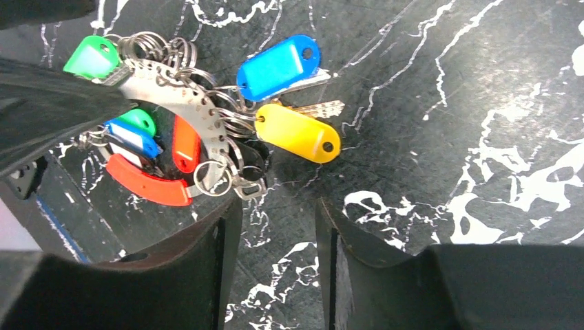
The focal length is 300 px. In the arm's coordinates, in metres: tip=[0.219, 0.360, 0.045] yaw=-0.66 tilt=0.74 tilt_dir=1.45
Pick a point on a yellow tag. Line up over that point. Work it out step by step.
Yellow tag: pixel (286, 128)
Spot straight below the gripper: (299, 186)
Gap right in the picture ≈ -0.003 m
Gap up in the picture ≈ 0.035 m
Picture right, in the arm's axes = (cos(yaw), sin(yaw)) = (cos(-0.66), sin(-0.66)) = (0.790, -0.613)
Picture up, in the arm's axes = (-sin(yaw), cos(yaw)) = (0.613, 0.790)
Move = gap right × picture right + gap up × picture up = -0.003 × (0.790, -0.613) + 0.035 × (0.613, 0.790) = (0.019, 0.029) m
New position = tip + move = (0.219, 0.360) + (0.019, 0.029) = (0.238, 0.389) m
Length of the move = √(0.019² + 0.029²) = 0.035 m
Lined up to begin with (within 0.02 m)? 0.035 ≥ 0.02, so no
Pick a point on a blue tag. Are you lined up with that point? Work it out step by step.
Blue tag: pixel (286, 64)
Spot straight below the gripper: (299, 186)
Gap right in the picture ≈ -0.003 m
Gap up in the picture ≈ 0.067 m
Picture right, in the arm's axes = (cos(yaw), sin(yaw)) = (cos(-0.66), sin(-0.66)) = (0.790, -0.613)
Picture up, in the arm's axes = (-sin(yaw), cos(yaw)) = (0.613, 0.790)
Move = gap right × picture right + gap up × picture up = -0.003 × (0.790, -0.613) + 0.067 × (0.613, 0.790) = (0.039, 0.055) m
New position = tip + move = (0.219, 0.360) + (0.039, 0.055) = (0.258, 0.415) m
Length of the move = √(0.039² + 0.055²) = 0.067 m
Lined up (within 0.02 m)? 0.067 ≥ 0.02, so no
